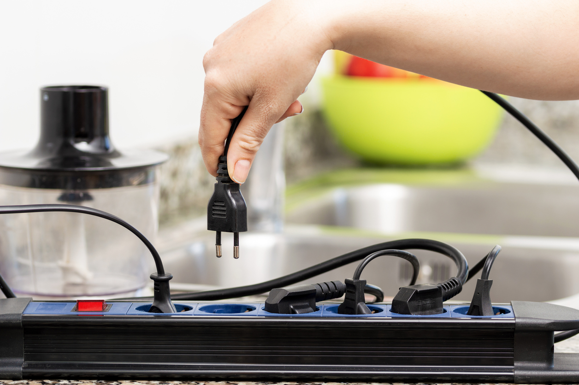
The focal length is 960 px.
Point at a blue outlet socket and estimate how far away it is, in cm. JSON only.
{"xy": [146, 306], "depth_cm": 60.4}
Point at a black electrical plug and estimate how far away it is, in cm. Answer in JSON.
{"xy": [227, 201], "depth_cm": 58.8}
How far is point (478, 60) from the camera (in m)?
0.567
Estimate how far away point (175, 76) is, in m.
1.171
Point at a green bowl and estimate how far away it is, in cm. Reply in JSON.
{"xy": [409, 119], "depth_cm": 152.7}
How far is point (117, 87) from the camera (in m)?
1.040
